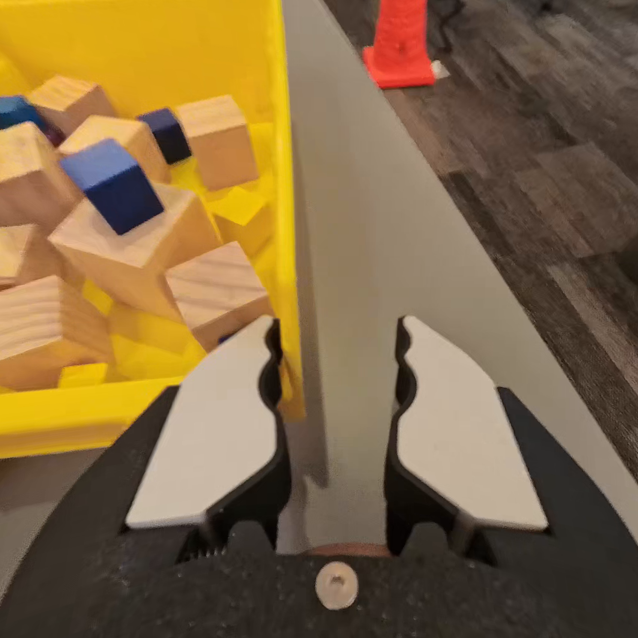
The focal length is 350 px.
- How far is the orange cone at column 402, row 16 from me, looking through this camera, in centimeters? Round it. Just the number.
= 147
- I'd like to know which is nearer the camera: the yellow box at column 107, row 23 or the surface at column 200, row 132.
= surface at column 200, row 132
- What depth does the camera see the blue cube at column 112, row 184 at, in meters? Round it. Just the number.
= 0.15
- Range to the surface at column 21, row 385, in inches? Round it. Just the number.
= 7
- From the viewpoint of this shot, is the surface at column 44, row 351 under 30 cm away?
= yes
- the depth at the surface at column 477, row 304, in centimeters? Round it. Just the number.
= 20
